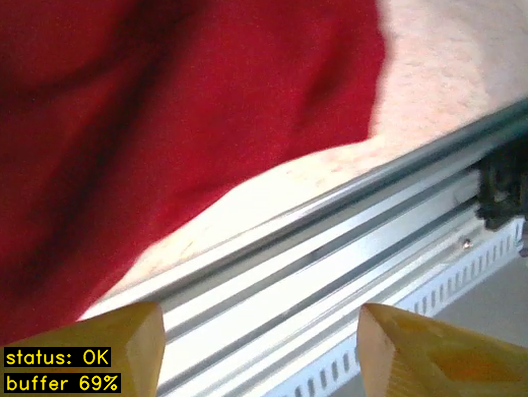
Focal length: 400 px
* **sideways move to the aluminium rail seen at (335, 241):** Right: 48 mm
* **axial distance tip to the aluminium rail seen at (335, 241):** 141 mm
